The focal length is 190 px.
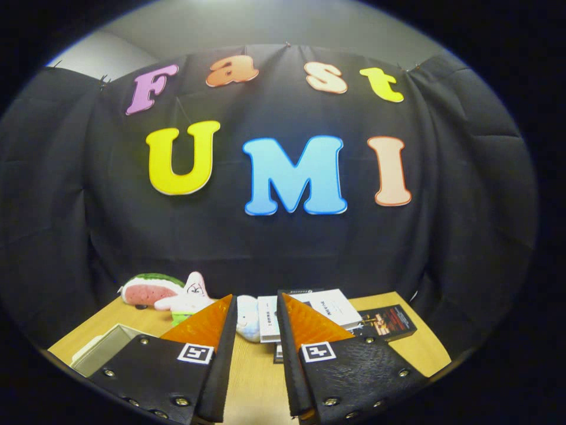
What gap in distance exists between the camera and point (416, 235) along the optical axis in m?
0.684

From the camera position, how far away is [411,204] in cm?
67.4

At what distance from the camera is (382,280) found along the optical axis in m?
0.689

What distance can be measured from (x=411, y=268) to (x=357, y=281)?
0.282m

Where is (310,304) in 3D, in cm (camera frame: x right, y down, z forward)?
(7.6, 26.5, 43.9)

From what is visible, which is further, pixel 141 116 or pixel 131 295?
pixel 141 116

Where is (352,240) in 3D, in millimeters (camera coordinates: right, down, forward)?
(257, 114, 674)

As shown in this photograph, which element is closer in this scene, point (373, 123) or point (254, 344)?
point (254, 344)

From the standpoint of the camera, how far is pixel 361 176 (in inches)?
26.02

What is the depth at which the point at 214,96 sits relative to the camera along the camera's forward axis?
2.045ft

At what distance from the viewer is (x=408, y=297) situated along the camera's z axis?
0.706m

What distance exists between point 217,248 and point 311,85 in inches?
33.11

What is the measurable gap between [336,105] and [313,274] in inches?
29.59

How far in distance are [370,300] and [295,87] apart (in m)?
0.997

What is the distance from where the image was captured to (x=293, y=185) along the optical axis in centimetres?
65.7

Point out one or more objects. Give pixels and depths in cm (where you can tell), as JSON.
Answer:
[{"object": "worktop", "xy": [254, 378]}, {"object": "square black-and-white marker", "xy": [195, 353], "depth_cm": 5.3}, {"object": "white booklets", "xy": [331, 307], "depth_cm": 42.3}, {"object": "dark leaflet", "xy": [390, 321], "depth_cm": 42.6}]

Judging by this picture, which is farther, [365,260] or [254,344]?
[365,260]

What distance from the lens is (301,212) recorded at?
66.2 centimetres
